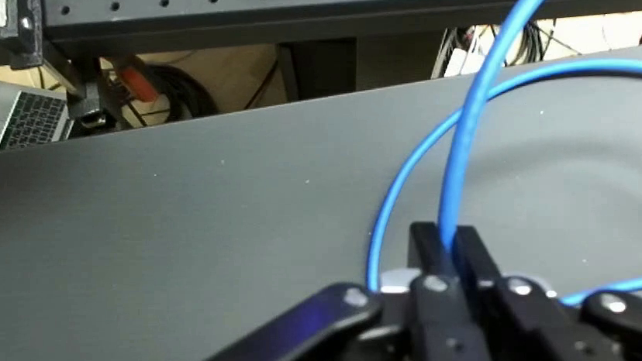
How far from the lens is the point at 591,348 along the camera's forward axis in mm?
95

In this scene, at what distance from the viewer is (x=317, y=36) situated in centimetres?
39.1

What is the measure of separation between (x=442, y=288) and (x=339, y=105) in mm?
234

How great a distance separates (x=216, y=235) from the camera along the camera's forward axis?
1.079 feet

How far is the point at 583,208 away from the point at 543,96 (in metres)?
0.072

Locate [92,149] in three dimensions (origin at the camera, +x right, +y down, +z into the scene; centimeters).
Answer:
(-13.6, -1.9, 34.6)

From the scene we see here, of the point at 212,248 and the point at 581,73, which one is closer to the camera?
the point at 212,248

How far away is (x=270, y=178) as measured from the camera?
1.105 ft

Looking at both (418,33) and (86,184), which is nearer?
(86,184)

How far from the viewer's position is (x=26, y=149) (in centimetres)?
34.9

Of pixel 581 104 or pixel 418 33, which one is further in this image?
pixel 418 33

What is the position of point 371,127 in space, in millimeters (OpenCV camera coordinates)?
(30, -32, 343)

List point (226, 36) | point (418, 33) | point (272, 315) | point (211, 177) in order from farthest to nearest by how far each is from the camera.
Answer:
point (418, 33) → point (226, 36) → point (211, 177) → point (272, 315)

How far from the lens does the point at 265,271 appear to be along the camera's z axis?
0.322 meters

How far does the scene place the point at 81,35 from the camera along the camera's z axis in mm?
380

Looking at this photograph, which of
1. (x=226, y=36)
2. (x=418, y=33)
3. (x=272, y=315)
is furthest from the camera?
(x=418, y=33)

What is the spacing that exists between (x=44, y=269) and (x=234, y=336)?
115 mm

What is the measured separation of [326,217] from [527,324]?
225 millimetres

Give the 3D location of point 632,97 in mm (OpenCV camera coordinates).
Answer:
(190, -50, 342)

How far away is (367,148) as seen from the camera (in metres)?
0.340

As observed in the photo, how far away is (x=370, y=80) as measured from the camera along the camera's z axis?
18.92 inches

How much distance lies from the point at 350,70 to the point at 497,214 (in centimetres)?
19.5

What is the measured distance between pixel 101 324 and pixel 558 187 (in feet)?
0.891
